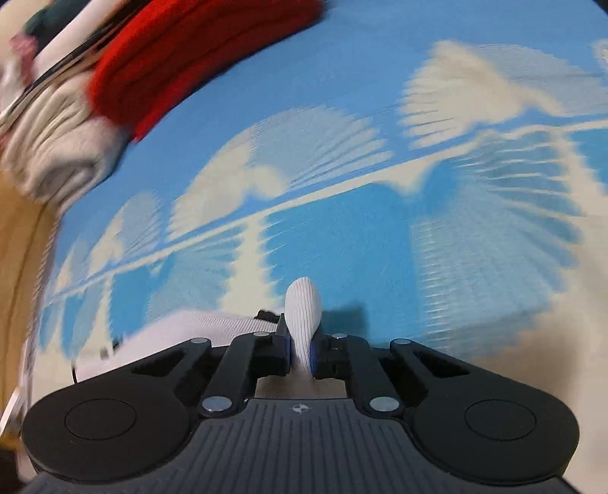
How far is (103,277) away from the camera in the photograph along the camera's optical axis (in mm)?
409

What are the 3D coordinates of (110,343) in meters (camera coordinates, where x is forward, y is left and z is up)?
(0.326, 0.283, -0.129)

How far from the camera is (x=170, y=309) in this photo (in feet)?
0.936

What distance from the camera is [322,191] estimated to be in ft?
0.827

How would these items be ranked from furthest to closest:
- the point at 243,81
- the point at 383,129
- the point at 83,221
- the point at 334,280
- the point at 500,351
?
the point at 83,221 → the point at 243,81 → the point at 383,129 → the point at 334,280 → the point at 500,351

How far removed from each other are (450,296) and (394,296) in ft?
0.127

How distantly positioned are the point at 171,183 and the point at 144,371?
401 millimetres

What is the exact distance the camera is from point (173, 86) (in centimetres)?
52.8

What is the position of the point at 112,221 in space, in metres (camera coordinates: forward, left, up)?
(0.485, 0.396, 0.071)

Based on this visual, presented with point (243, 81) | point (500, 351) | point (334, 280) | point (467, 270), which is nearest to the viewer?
point (500, 351)

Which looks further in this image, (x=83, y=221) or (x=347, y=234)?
(x=83, y=221)

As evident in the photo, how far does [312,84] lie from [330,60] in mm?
66

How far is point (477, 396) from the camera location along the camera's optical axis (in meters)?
0.053

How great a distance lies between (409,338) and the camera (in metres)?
0.168

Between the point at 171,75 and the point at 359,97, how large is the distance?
49.0cm

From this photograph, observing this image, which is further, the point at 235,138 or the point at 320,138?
the point at 235,138

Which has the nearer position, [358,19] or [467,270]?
[467,270]

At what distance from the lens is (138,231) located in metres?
0.398

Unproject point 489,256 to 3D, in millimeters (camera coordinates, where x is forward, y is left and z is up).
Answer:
(162, -126, -1)

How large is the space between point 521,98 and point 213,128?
0.439m

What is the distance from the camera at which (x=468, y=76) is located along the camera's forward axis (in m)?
0.227

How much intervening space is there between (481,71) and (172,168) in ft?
1.571

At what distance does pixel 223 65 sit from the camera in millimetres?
520
